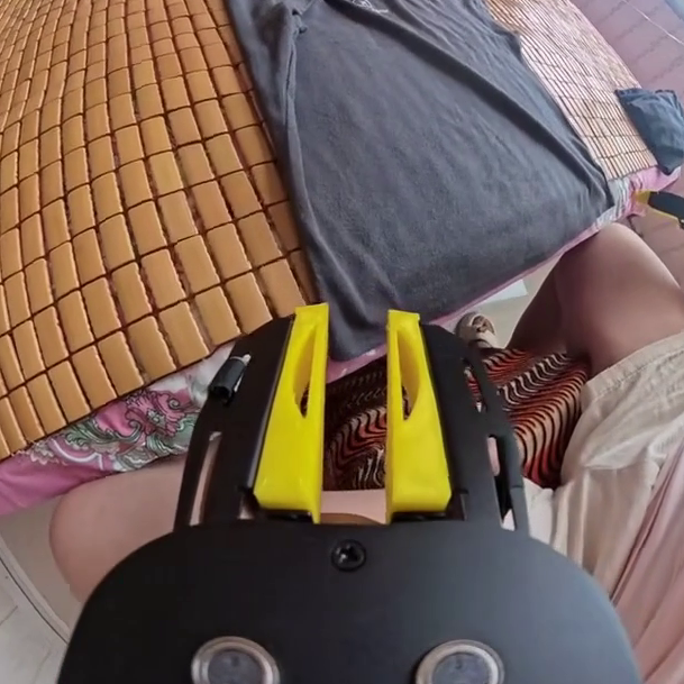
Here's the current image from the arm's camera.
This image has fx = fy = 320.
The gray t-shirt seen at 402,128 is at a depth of 25.4 cm.
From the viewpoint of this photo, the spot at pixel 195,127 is 20.9 cm away.
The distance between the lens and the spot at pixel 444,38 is 28.5 cm.
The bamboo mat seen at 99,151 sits 18.5 cm from the camera.
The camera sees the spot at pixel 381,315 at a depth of 24.2 cm.
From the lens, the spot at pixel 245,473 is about 6.8 cm away.
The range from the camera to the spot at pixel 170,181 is 20.2 cm.
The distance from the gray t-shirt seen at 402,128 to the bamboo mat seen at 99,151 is 27.5 cm.
